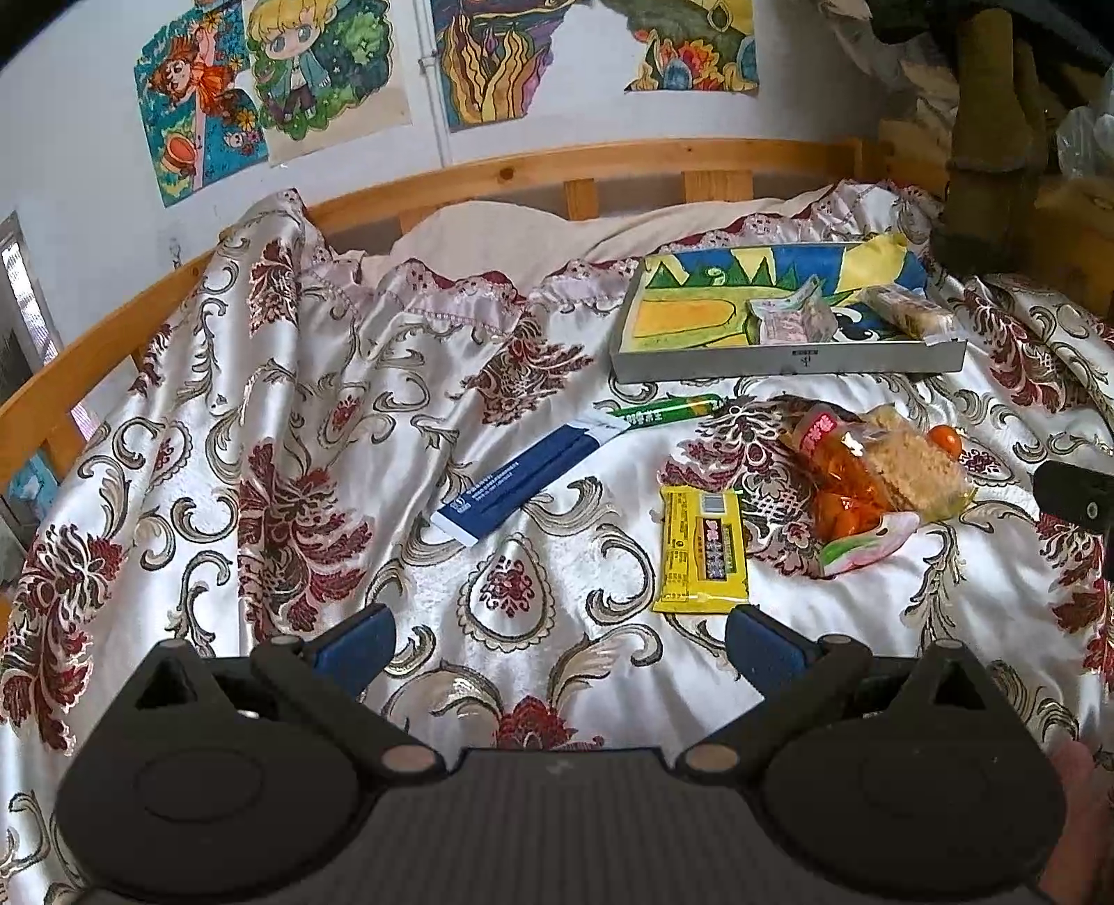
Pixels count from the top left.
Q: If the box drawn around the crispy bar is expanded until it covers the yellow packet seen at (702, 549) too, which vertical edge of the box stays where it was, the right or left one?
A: Right
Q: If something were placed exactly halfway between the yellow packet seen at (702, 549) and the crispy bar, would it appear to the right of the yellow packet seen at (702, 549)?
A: Yes
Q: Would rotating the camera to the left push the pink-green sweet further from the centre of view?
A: Yes
